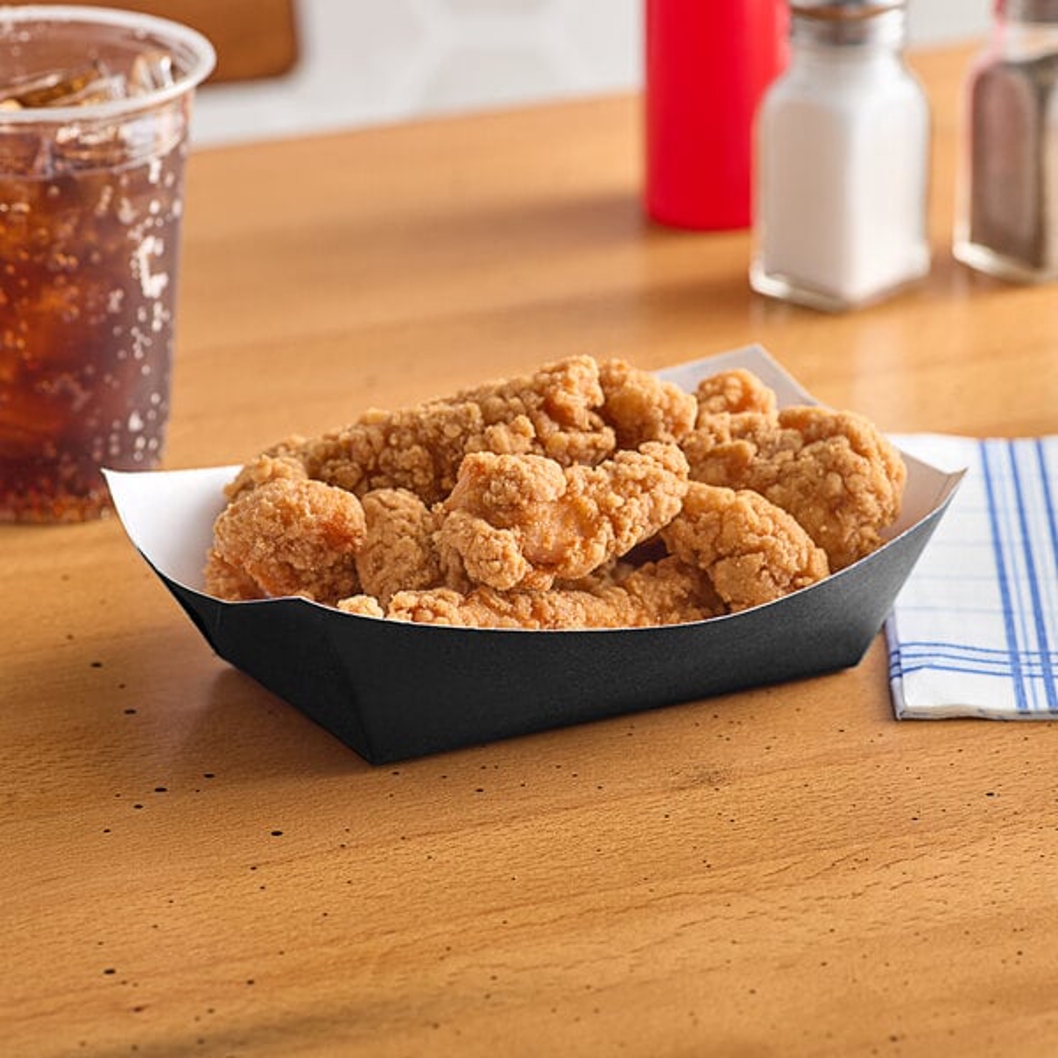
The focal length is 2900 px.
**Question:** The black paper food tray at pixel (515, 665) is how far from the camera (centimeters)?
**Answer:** 57.6 cm

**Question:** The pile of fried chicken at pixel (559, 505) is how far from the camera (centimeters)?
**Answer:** 58.9 cm

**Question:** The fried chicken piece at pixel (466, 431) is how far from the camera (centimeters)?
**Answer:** 61.6 cm

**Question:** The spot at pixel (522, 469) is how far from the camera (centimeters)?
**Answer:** 58.4 cm

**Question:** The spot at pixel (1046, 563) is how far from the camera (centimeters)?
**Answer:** 66.0 cm

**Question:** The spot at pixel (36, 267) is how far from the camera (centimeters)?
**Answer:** 68.3 cm

